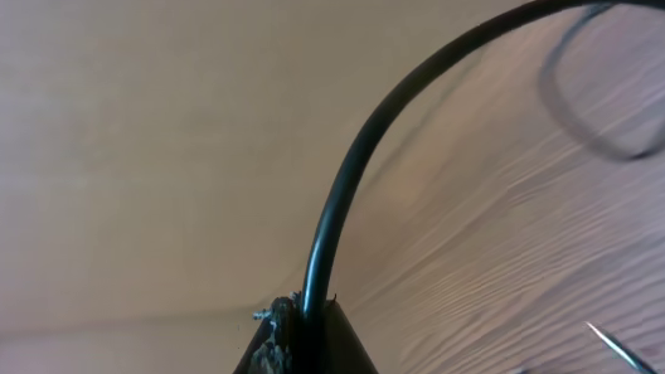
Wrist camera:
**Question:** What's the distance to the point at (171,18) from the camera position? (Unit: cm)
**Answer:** 34.7 cm.

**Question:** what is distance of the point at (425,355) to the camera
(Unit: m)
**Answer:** 0.587 m.

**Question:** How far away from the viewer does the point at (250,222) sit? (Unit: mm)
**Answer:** 737 mm.

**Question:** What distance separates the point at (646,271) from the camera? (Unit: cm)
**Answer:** 34.7 cm.

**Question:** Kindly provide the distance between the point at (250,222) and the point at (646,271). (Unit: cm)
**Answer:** 56.4 cm.

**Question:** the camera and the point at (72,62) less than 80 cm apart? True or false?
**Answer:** True.

